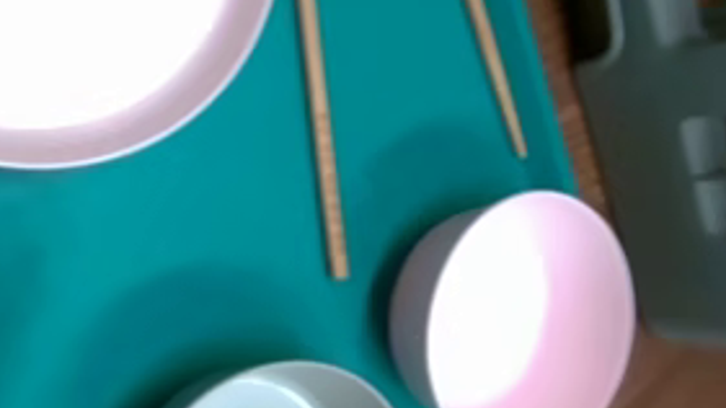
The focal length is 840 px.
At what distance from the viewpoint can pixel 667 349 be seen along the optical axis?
493 mm

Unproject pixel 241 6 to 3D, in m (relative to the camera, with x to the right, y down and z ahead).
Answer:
(-0.049, -0.078, 0.332)

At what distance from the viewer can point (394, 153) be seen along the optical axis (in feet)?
1.27

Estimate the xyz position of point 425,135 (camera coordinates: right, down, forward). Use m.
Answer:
(0.028, -0.032, 0.395)

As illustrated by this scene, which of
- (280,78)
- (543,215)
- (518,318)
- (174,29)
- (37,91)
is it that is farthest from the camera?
(518,318)

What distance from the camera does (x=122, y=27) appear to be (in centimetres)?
31.5

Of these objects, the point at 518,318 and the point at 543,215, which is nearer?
the point at 543,215

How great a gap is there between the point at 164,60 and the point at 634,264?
28.8 centimetres

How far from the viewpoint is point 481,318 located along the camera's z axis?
405 mm

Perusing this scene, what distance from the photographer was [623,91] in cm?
43.1

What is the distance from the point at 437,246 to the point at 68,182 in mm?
154

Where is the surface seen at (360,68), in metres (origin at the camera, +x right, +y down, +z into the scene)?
(-0.002, -0.060, 0.376)

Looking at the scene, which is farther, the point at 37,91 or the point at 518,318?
the point at 518,318

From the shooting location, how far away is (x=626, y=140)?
0.44 metres

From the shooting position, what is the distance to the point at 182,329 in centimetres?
33.5

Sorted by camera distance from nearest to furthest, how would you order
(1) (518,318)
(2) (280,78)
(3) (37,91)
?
(3) (37,91) → (2) (280,78) → (1) (518,318)

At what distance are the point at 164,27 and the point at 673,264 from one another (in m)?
0.29

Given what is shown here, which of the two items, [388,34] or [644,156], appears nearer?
[388,34]

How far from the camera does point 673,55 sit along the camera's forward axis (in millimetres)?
402

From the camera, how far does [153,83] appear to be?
1.054 feet

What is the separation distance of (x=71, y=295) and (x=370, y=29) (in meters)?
0.17

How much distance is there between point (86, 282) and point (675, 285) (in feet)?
1.02
